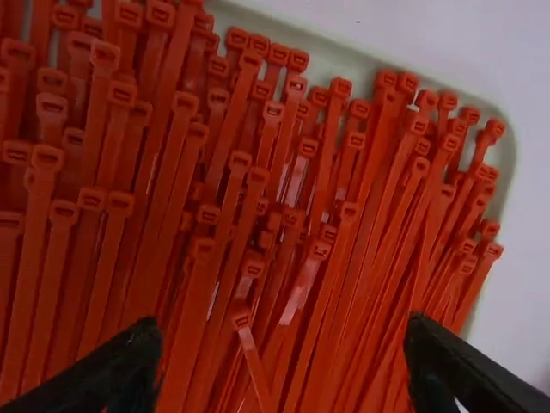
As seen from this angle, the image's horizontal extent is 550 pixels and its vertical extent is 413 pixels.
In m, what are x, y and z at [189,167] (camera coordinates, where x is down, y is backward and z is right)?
(-0.017, -0.134, -0.037)

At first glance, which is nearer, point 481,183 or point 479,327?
point 481,183

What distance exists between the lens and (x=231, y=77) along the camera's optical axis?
14.2cm

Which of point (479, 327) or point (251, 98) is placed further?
point (479, 327)

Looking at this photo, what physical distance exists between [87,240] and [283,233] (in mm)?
80

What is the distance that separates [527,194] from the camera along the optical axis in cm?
20.9

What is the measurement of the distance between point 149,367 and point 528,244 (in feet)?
0.773

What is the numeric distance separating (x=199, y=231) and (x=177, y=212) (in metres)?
0.013

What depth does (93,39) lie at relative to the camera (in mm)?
120

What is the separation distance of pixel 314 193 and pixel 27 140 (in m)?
0.113

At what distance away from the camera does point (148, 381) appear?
0.244 feet

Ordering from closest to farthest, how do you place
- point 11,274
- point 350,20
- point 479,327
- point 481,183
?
point 11,274 < point 350,20 < point 481,183 < point 479,327

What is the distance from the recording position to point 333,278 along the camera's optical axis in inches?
6.28

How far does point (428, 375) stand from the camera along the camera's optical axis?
71 millimetres

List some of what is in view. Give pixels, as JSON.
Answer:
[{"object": "orange cable ties", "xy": [258, 215]}]

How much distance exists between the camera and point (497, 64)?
19.0 centimetres

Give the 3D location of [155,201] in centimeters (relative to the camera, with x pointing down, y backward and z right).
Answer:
(-0.3, -13.2, -5.0)

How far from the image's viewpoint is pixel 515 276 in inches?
8.46
